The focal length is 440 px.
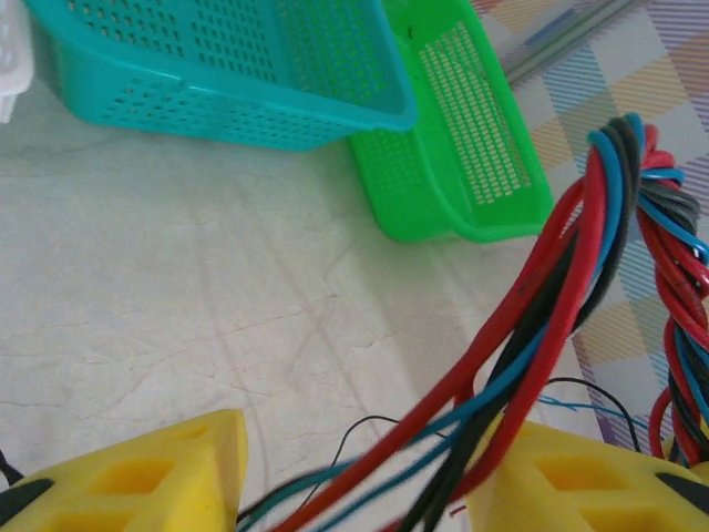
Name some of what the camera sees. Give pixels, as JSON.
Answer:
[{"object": "cables", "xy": [554, 288]}]

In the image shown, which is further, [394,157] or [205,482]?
[394,157]

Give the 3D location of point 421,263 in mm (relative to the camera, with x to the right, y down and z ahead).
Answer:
(80, -5, 476)

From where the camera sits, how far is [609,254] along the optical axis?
0.065 m

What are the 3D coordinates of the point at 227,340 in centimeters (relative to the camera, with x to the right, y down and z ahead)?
(-8.2, 5.0, 29.4)

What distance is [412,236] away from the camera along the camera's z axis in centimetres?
42.9

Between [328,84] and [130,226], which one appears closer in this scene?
[130,226]

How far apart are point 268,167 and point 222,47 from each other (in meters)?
0.113

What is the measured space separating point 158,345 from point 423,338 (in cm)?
25.7

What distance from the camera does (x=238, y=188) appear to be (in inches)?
13.47

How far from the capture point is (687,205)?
0.092 meters

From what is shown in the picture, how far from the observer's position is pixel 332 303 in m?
0.369

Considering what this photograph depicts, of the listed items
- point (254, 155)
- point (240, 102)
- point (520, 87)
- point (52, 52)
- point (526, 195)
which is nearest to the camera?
point (240, 102)

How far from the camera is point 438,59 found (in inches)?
23.60

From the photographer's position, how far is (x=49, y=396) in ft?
0.719

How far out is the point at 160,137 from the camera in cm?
31.0

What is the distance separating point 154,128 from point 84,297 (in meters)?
0.124

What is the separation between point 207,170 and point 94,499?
0.298m
